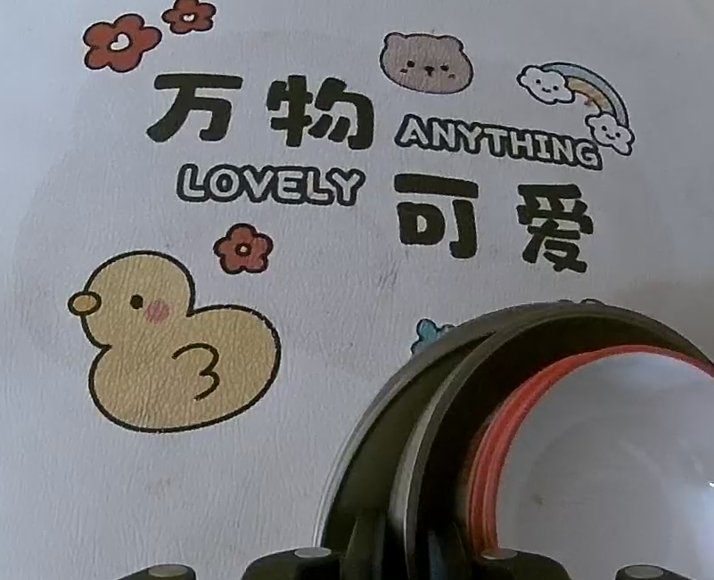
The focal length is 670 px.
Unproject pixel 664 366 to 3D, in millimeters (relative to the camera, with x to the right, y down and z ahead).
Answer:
(81, 19, 161)

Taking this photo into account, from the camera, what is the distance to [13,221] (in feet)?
0.723

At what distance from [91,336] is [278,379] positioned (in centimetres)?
6.6

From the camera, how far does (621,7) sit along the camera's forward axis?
31.0 cm

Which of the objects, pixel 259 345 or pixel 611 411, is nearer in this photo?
pixel 611 411

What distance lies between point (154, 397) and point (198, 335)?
0.025 m

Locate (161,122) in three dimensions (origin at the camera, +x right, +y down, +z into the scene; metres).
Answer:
(-0.075, -0.065, 0.243)

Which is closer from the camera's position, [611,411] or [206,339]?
[611,411]

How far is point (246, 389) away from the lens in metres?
0.216

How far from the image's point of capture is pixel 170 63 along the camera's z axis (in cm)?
25.2

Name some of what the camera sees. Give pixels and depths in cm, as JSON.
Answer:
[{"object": "red-rimmed bowl", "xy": [654, 465], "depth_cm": 16.6}, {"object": "printed duck", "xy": [169, 339], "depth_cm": 21.7}, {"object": "plates", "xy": [404, 465], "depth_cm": 14.8}]

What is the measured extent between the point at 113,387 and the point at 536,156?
0.611ft

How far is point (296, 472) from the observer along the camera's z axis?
210 millimetres

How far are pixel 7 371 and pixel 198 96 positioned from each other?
12.4cm

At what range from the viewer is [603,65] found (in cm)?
29.3

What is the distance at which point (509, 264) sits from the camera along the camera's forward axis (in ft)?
0.814

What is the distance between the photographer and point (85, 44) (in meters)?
0.248

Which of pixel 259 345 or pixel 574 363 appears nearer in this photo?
pixel 574 363
